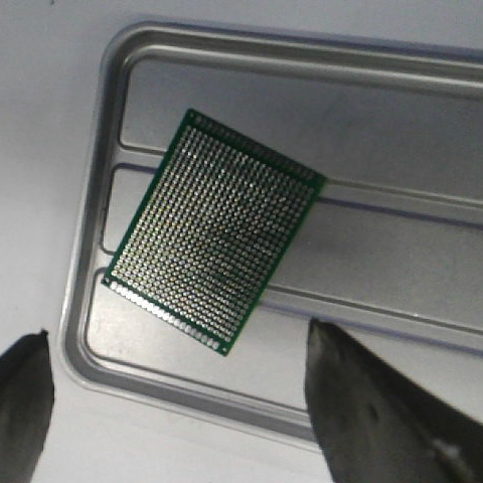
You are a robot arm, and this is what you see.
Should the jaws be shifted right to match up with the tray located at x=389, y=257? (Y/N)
Y
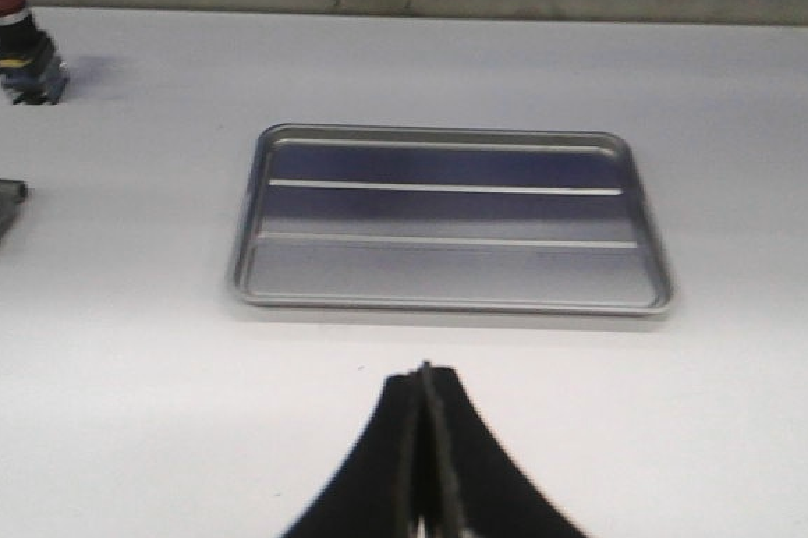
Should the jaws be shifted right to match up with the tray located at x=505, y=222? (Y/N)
Y
